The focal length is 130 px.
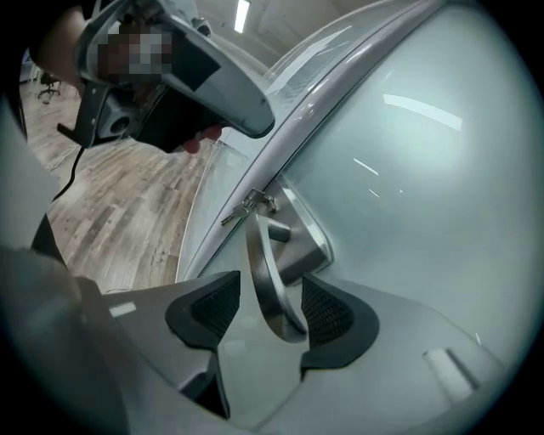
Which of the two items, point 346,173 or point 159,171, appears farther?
point 159,171

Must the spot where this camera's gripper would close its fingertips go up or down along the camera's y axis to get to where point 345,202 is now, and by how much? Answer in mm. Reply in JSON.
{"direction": "up", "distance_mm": 64}

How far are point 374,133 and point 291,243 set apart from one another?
15.9 cm

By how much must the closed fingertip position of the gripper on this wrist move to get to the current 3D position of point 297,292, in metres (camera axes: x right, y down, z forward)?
(0.032, 0.028, 0.010)

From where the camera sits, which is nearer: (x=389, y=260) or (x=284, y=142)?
(x=389, y=260)

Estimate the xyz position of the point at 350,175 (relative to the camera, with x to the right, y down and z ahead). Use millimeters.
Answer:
(85, -42, 126)

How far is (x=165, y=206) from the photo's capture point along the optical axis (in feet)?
3.625

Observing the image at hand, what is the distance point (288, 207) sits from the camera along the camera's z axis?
0.145 metres

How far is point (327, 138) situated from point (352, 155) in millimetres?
59

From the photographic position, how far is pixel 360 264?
0.304 feet

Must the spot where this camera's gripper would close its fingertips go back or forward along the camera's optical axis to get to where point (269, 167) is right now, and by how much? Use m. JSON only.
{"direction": "forward", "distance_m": 0.097}

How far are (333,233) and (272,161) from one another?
0.470 ft

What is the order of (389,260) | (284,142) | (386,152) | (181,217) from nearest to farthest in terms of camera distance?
(389,260), (386,152), (284,142), (181,217)

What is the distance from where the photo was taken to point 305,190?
17.1 cm

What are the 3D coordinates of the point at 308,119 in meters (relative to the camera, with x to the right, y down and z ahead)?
(0.053, -0.141, 0.163)

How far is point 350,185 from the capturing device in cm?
12.3

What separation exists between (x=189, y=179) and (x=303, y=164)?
190.1cm

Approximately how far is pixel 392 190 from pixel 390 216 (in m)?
0.024

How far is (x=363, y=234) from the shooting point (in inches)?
3.93

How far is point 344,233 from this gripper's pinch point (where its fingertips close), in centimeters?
8.4

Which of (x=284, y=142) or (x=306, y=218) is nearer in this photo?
(x=306, y=218)

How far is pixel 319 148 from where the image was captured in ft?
0.575

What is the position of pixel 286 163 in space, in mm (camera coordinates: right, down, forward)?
(21, -83, 204)

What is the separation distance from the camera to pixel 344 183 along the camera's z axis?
0.129 meters

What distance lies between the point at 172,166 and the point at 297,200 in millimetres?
2144

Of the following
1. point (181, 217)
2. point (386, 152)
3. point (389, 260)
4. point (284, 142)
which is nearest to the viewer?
point (389, 260)

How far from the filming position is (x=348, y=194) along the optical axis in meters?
0.123
